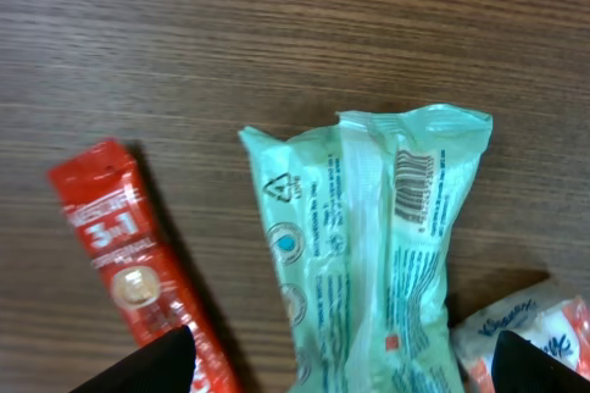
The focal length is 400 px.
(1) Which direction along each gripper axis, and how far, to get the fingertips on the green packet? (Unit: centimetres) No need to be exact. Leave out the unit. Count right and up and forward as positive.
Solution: [+1, +3, +4]
